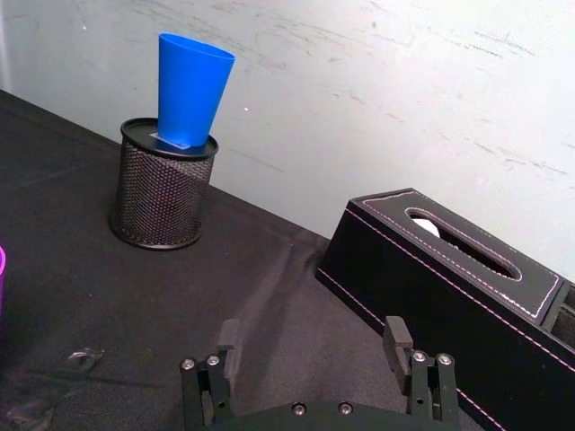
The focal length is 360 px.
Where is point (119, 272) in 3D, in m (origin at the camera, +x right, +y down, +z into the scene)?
(-0.139, 0.047, 0.291)

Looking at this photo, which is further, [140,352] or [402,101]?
[402,101]

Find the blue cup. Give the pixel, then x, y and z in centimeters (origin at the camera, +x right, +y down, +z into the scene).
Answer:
(188, 89), at (-8.0, -10.3, 28.5)

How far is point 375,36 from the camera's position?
1.873 feet

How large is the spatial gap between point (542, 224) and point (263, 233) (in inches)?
19.46

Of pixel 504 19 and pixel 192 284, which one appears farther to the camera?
pixel 504 19

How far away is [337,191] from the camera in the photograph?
27.42 inches

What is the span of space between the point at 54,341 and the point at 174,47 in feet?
0.733

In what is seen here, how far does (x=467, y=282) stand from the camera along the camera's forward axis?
0.258m

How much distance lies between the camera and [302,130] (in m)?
0.674

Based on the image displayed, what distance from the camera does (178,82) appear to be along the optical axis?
283 mm

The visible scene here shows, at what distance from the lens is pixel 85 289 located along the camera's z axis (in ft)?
0.872

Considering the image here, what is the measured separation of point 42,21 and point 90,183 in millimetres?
655

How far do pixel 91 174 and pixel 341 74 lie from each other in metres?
0.430

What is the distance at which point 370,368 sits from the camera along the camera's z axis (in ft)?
0.929

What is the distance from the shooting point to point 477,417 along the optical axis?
10.53 inches

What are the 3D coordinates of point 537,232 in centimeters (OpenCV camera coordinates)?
(42.8, 2.8, 59.9)

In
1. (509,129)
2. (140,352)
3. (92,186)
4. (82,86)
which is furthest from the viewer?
(82,86)
